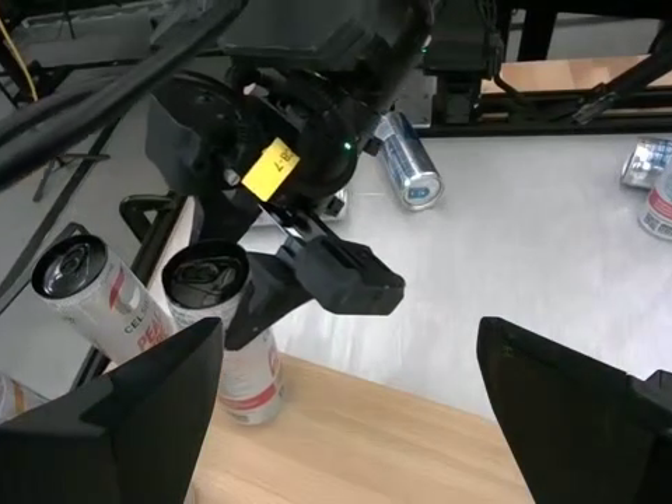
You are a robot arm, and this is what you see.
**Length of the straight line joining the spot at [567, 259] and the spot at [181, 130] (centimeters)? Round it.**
43

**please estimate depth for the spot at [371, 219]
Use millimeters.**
556

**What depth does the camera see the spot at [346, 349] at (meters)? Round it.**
0.45

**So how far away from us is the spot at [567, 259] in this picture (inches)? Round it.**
19

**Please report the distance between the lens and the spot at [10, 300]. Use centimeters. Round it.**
156

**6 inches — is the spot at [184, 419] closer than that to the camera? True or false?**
True

